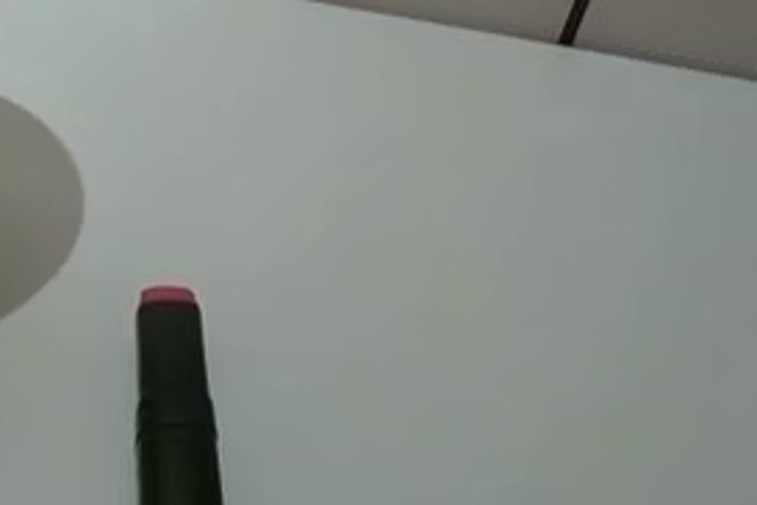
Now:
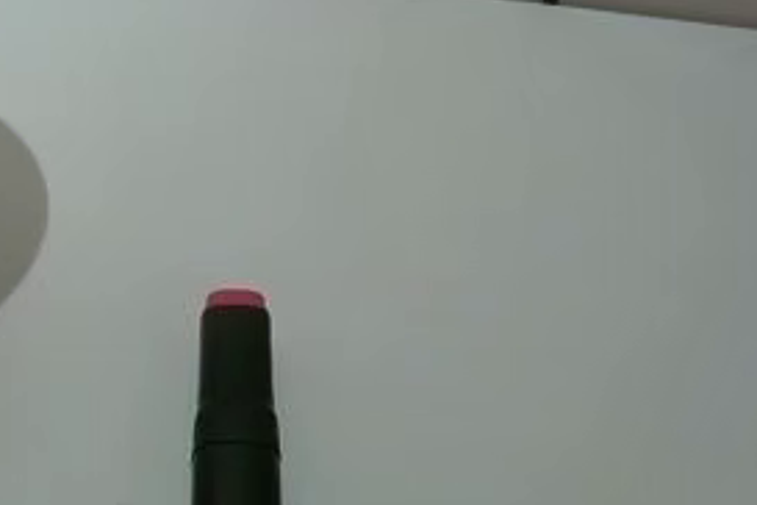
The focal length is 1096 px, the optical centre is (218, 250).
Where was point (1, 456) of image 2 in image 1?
[31, 430]
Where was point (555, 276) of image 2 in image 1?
[553, 297]
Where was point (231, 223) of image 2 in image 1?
[253, 231]
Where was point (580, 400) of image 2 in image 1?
[569, 412]
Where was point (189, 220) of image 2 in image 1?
[215, 226]
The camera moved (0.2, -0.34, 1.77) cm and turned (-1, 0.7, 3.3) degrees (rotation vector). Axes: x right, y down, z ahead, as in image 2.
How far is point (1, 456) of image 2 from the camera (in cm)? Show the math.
Same point in image 1: (31, 430)
Lens distortion: small
With the camera's turn undone = (31, 430) rotated by (1, -0.7, -3.3) degrees = (28, 422)
Disparity in y = 422 - 456 = -34 px
Pixels from centre = 422 - 250 = 172 px
Depth = (focal length * move down - pixels from centre * move ahead) / disparity = (1096 * (-0.34) - 172 * 1.77) / (-34) = (-372.64 - 304.44) / (-34) = -677.08 / (-34) = 19.9 cm
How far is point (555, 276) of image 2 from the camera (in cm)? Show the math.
Same point in image 1: (553, 297)
Lens distortion: small
With the camera's turn undone = (553, 297) rotated by (1, -0.7, -3.3) degrees = (540, 259)
Disparity in y = 259 - 276 = -17 px
Pixels from centre = 259 - 250 = 9 px
Depth = (focal length * move down - pixels from centre * move ahead) / disparity = (1096 * (-0.34) - 9 * 1.77) / (-17) = (-372.64 - 15.93) / (-17) = -388.57 / (-17) = 22.9 cm
